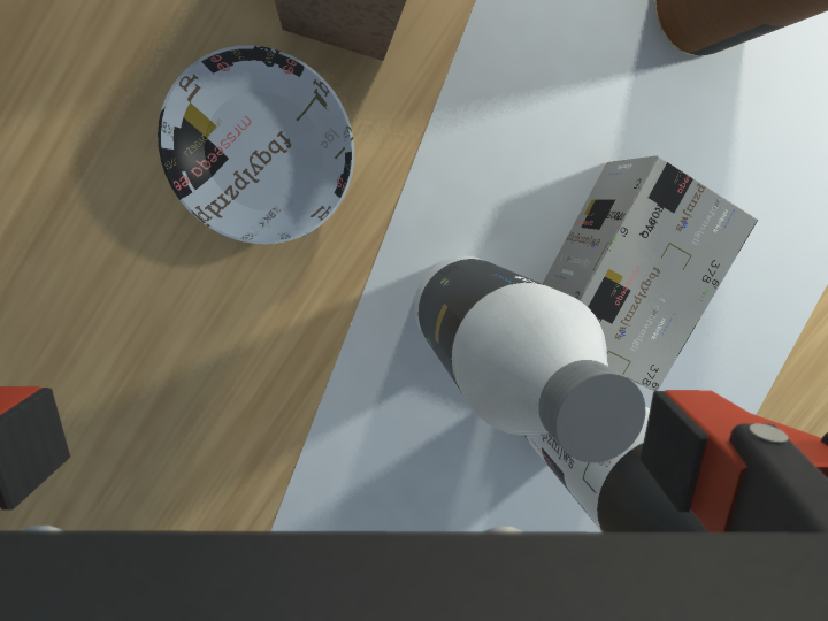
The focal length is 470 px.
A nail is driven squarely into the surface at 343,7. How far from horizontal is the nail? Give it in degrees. 0
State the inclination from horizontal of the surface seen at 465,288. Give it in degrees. 90
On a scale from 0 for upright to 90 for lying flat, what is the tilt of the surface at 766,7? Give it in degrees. 0
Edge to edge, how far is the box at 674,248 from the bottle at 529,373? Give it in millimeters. 11
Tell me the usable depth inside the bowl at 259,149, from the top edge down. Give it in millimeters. 18
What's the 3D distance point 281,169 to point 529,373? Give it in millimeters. 179
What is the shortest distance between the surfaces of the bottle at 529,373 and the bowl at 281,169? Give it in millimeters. 67
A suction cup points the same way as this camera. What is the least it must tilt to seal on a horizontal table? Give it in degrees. 16
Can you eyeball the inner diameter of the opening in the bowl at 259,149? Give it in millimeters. 93
